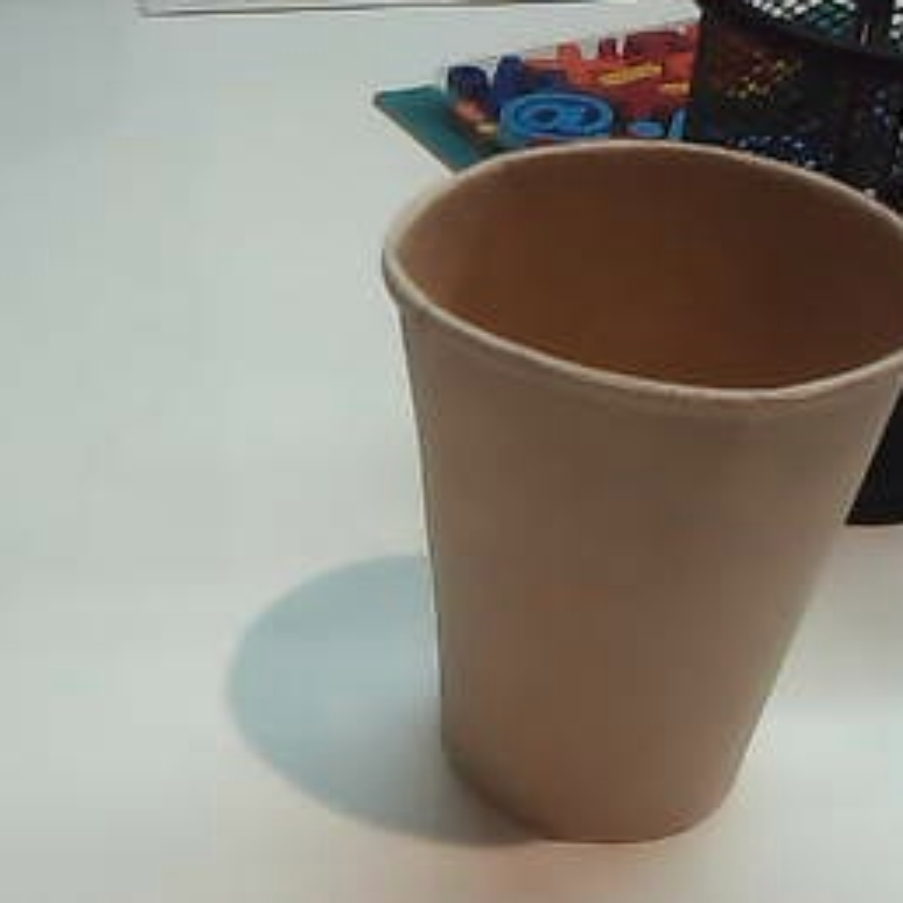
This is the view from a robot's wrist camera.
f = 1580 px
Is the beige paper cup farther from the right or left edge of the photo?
left

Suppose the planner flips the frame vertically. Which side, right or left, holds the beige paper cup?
right

